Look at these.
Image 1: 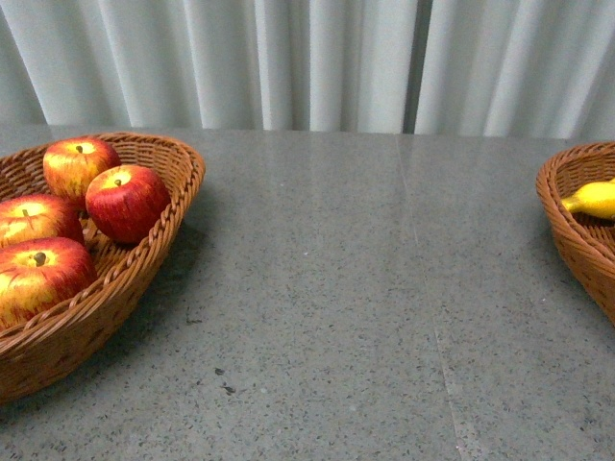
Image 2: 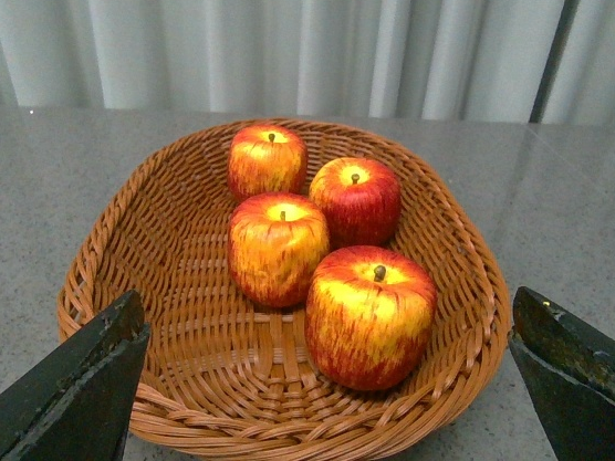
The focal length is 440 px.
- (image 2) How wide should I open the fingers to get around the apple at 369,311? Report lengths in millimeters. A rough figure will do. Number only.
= 63
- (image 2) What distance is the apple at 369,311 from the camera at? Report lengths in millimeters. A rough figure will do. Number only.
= 203
